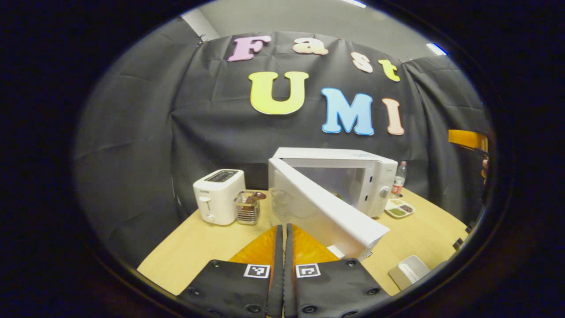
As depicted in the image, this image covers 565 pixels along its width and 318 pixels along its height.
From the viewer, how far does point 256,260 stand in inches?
3.01

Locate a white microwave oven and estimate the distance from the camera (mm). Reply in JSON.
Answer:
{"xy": [371, 176], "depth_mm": 432}

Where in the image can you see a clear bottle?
(399, 176)

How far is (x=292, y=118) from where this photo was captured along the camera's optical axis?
76.2 cm

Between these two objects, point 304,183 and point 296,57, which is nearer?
point 304,183

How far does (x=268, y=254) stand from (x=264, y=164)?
71.3 cm

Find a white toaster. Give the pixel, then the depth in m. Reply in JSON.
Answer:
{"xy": [219, 196], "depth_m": 0.424}

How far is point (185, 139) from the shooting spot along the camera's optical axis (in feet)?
2.329

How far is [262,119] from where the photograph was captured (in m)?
0.746

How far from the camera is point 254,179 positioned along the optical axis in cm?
80.4

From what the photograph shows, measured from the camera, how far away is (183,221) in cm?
73.5

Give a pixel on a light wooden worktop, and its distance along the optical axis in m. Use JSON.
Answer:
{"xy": [198, 247], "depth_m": 0.309}

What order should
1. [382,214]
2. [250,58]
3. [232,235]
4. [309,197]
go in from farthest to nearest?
[250,58], [382,214], [232,235], [309,197]

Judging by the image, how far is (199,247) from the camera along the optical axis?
0.308m

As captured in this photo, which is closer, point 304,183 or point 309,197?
point 309,197

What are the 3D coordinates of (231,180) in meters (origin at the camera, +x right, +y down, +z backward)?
(-0.192, 0.078, -0.492)

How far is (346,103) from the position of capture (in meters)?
0.757

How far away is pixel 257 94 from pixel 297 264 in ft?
2.781

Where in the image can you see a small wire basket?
[247, 208]

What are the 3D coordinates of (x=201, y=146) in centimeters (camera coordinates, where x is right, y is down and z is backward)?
(-48.6, -10.6, -73.4)

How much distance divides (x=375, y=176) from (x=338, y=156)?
160mm

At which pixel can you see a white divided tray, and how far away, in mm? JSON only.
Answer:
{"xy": [399, 208], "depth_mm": 470}

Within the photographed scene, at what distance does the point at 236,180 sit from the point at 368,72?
120.1cm
